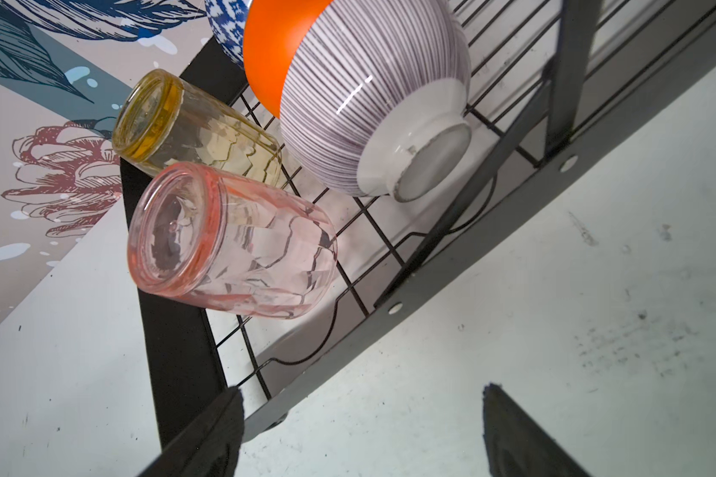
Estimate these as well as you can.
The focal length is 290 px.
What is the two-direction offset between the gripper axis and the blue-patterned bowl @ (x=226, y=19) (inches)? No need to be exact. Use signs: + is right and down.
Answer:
[-4, -5]
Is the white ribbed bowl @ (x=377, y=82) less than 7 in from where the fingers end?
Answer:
yes
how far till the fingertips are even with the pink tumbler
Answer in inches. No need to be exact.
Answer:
2
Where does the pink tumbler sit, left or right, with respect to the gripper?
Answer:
left
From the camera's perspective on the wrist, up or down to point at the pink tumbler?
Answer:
up
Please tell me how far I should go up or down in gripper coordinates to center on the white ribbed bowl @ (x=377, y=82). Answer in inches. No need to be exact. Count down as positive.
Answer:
-3
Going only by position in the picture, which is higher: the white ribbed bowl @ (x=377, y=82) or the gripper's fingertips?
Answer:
the white ribbed bowl @ (x=377, y=82)
